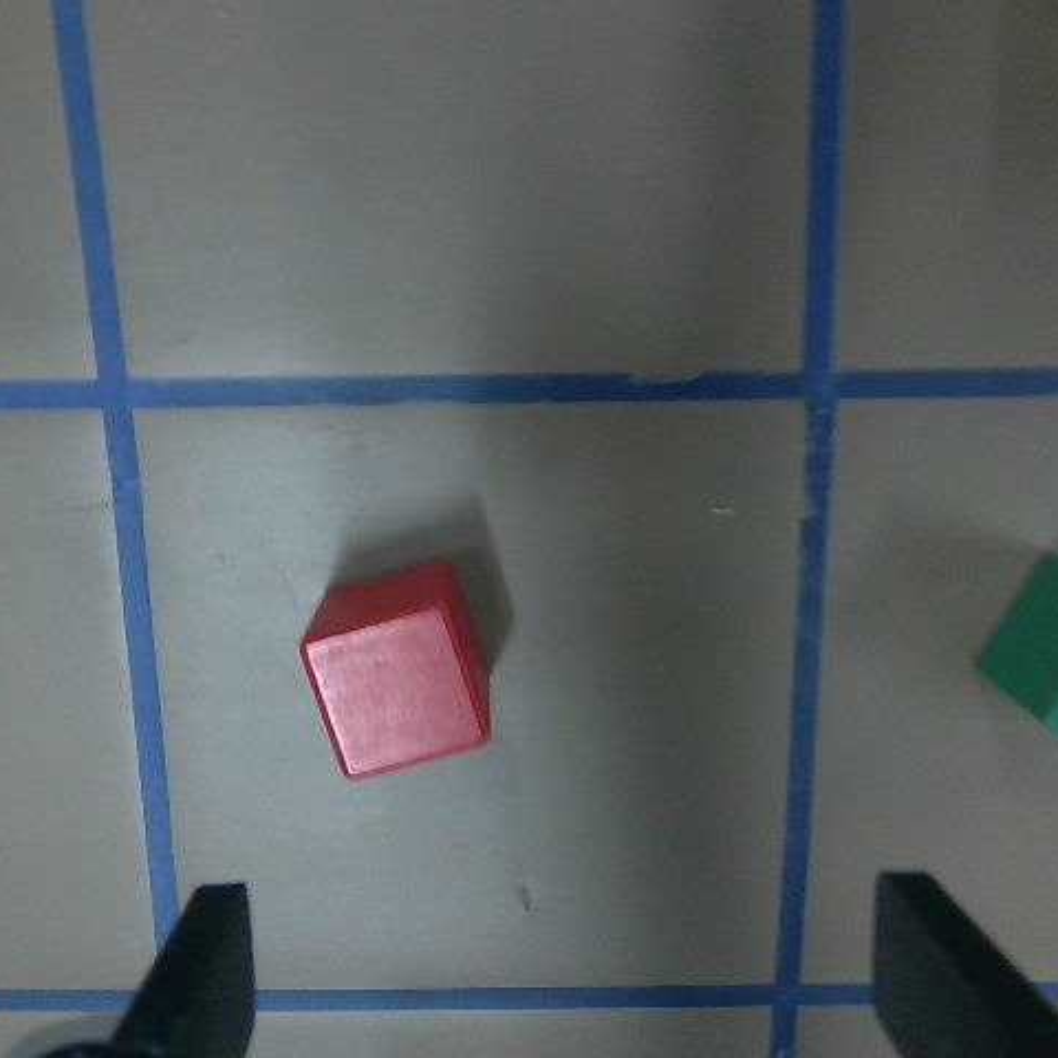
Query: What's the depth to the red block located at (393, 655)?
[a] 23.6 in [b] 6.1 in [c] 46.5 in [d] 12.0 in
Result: d
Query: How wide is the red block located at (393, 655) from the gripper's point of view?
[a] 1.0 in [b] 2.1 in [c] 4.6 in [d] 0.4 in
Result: b
